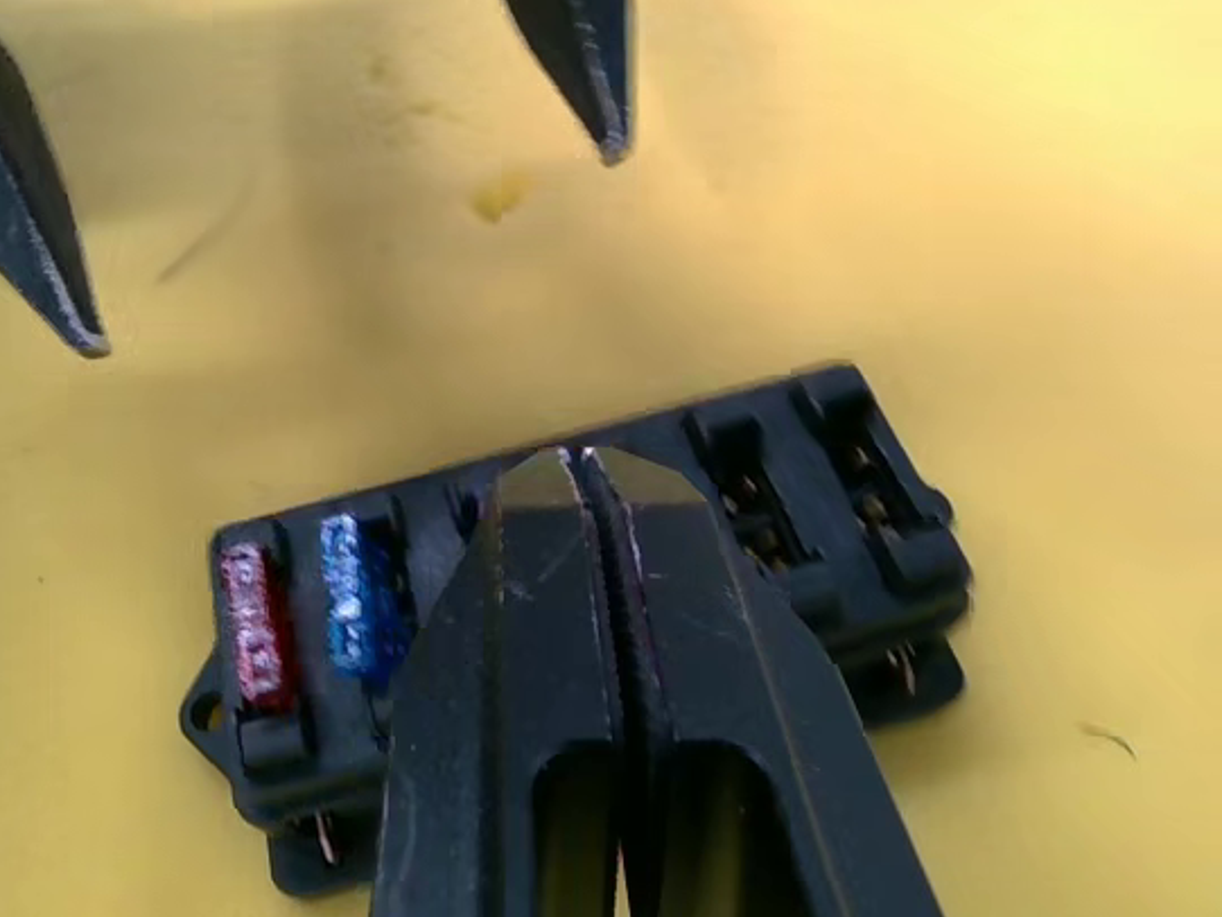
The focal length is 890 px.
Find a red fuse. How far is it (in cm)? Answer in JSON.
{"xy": [258, 619], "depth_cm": 10.6}
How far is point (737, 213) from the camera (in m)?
0.175
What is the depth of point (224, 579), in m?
0.111
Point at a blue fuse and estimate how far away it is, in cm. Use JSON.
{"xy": [369, 635], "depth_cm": 10.3}
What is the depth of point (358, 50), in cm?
20.8
